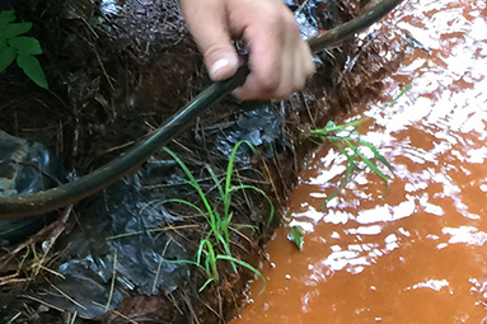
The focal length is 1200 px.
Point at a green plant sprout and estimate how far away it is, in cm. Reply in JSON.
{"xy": [219, 217], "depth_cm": 106.4}
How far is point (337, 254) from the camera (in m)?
1.094
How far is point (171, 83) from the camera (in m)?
1.110
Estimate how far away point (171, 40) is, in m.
1.128
